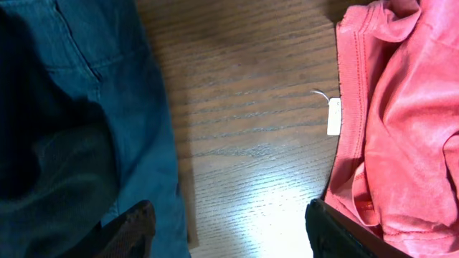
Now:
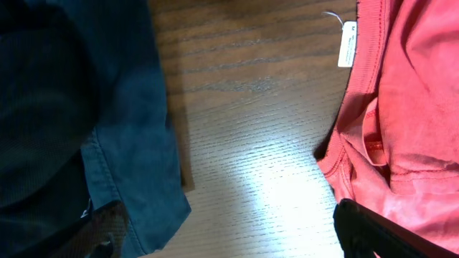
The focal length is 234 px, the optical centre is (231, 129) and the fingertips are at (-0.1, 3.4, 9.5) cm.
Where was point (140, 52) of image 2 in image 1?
[158, 135]
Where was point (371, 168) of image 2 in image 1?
[365, 227]
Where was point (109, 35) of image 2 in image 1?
[134, 124]
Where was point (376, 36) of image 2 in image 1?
[358, 110]
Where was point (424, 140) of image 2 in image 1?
[410, 202]
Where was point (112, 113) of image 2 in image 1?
[131, 186]
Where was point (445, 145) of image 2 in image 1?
[430, 207]
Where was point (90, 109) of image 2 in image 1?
[115, 185]
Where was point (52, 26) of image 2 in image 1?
[90, 118]
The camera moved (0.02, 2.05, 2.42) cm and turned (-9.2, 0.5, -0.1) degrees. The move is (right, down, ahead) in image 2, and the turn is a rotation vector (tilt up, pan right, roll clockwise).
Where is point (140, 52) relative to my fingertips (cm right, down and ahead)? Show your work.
In image 1: (158, 135)
Lens distortion: small
Without the rotation = (158, 135) rotated by (9.2, -0.5, 0.1) degrees = (155, 97)
Disparity in y = 97 - 52 = 45 px
Pixels from centre = 97 - 129 = -32 px
Depth = (focal length * move down - pixels from centre * move ahead) / disparity = (234 * 2.05 - (-32) * 2.42) / 45 = (479.7 - (-77.44)) / 45 = 557.14 / 45 = 12.4 cm
Right of the camera = (x - centre x) * depth / focal length = (140 - 231) * 12.4 / 234 = -4.8 cm
Down from the camera = (y - centre y) * depth / focal length = (52 - 129) * 12.4 / 234 = -4.1 cm
Offset = (right, down, depth) - fingertips = (-4.8, -4.1, 12.4) - (-0.1, 3.4, 9.5) = (-4.7, -7.5, 2.9) cm
Between the fingers? no
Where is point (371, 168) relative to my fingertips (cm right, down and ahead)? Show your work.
In image 1: (365, 227)
Lens distortion: small, but the point shifts too little to triangulate reliably
Depth by eye: about 18.3 cm
Right of the camera: about 11.1 cm
Down from the camera: about 3.1 cm
Offset = (right, down, depth) - fingertips = (11.1, 3.1, 18.3) - (-0.1, 3.4, 9.5) = (11.2, -0.3, 8.8) cm
Between the fingers? no
